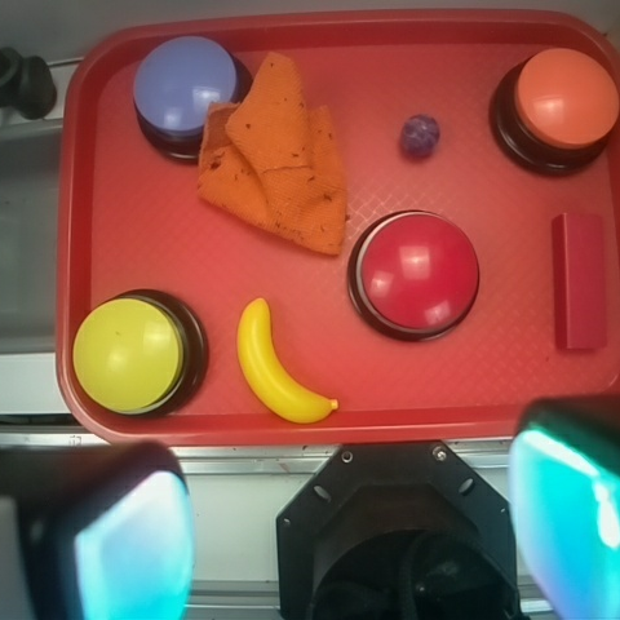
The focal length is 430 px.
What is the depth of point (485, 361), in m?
0.290
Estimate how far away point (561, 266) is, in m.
0.286
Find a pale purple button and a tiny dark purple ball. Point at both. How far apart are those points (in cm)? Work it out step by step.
Pale purple button: at (186, 82), depth ≈ 27.5 cm
Tiny dark purple ball: at (419, 137), depth ≈ 27.8 cm
Gap in the image plane ≈ 15.9 cm
Depth gap = 27.8 − 27.5 = 0.3 cm
Distance = √(gap in the image plane² + depth gap²) = √(15.9² + 0.3²) = 15.9 cm
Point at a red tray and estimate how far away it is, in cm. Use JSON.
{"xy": [477, 389], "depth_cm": 28.8}
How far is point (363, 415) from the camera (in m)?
0.283
